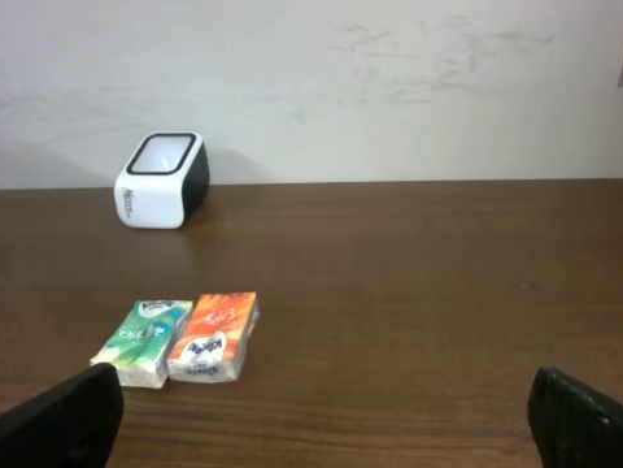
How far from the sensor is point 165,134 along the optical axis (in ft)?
1.91

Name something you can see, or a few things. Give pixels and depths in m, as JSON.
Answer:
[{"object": "white barcode scanner", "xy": [161, 181], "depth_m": 0.510}, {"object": "green tissue pack", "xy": [144, 341], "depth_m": 0.315}]

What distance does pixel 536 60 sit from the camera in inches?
21.06

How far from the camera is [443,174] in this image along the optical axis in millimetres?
621

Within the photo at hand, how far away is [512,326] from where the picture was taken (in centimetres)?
34.3

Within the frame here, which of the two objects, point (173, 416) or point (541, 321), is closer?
point (173, 416)

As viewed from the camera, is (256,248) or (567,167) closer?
(256,248)

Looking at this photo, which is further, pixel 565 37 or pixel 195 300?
pixel 565 37

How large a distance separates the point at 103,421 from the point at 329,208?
0.48 m

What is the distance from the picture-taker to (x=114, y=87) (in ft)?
1.97

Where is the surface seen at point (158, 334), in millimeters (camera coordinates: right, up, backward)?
(-114, -75, -318)

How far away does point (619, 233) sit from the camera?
458 millimetres

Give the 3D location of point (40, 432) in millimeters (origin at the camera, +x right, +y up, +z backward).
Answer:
(-45, -33, -70)

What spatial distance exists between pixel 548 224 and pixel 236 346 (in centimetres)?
38.9

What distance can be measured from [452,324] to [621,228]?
0.905ft

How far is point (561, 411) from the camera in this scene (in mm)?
81

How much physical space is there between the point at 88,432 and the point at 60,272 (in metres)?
0.44

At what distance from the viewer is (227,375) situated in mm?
302
